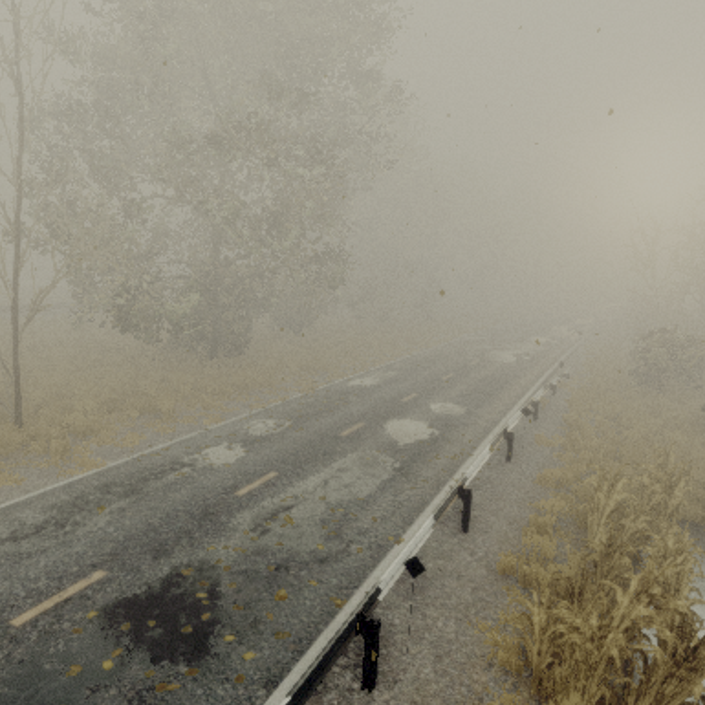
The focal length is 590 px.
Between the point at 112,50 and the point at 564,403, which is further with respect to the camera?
the point at 564,403

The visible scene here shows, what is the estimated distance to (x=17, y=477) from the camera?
13008mm

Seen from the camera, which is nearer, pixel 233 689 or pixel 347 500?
pixel 233 689

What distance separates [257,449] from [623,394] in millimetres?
18296

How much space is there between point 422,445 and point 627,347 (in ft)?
104

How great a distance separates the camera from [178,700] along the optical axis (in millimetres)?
6930

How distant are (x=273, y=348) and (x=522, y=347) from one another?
1724 cm

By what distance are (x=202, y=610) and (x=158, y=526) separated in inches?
108

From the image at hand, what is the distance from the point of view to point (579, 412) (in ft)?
74.1

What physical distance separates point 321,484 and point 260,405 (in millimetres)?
7376

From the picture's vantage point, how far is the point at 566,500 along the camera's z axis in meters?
13.7

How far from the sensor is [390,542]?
11.2 m

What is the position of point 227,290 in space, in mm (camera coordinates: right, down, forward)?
(-5635, -2845, 26254)

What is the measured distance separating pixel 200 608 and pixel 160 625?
0.63 m

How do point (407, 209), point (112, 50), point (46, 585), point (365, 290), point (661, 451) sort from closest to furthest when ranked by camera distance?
point (46, 585) → point (661, 451) → point (112, 50) → point (365, 290) → point (407, 209)

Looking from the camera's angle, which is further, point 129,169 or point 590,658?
point 129,169

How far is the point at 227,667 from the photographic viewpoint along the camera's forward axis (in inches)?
297

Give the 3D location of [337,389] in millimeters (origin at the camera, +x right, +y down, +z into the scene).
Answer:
(-586, 1408, 23146)

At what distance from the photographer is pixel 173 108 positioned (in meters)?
22.4

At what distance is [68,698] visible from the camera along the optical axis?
22.2 feet

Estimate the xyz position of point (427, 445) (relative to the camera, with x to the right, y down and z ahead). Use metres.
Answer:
(2.12, 2.62, 16.84)

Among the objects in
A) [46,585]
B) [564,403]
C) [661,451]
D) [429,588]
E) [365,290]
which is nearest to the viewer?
[46,585]
